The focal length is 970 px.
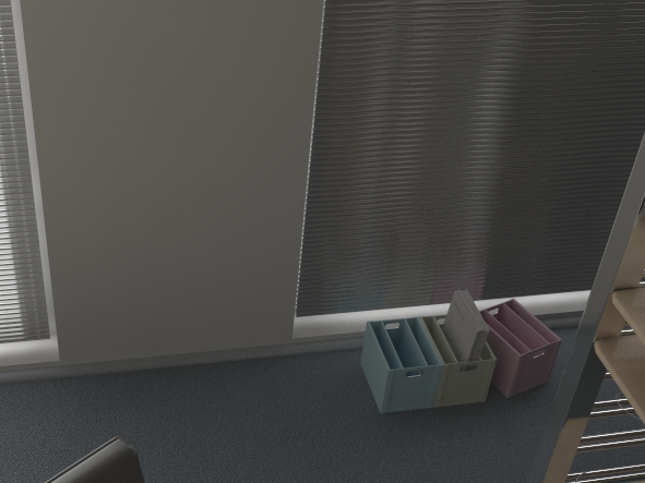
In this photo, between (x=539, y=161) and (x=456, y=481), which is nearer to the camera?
(x=456, y=481)

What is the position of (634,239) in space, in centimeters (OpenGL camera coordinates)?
(72, 0, -228)

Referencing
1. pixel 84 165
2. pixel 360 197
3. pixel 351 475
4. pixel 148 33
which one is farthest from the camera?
pixel 360 197

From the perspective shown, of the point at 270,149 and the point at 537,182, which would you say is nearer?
the point at 270,149

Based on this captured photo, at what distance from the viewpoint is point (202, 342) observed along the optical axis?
328cm

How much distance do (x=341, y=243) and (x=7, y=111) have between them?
1168mm

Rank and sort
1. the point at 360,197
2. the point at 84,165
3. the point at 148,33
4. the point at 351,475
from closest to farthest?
the point at 148,33 < the point at 84,165 < the point at 351,475 < the point at 360,197

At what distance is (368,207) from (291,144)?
42cm

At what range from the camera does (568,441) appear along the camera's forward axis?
267cm

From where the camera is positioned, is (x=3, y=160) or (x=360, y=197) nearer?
(x=3, y=160)

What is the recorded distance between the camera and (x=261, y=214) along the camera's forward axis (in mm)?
3032

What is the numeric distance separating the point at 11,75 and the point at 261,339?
1243 millimetres

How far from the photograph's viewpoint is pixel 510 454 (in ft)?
10.1

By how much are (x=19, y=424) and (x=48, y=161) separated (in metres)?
0.87

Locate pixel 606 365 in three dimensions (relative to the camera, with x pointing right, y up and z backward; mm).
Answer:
(688, -303, -2382)

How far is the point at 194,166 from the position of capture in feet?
9.42

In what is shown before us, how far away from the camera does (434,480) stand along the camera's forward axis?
2.97 metres

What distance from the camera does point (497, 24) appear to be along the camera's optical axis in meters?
2.93

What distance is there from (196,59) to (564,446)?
1469 mm

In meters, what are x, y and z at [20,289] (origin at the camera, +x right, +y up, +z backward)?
(-0.97, -0.15, -3.04)

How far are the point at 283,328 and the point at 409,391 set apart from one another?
49cm

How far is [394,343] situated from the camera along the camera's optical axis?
11.0 ft

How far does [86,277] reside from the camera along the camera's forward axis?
3.01 m
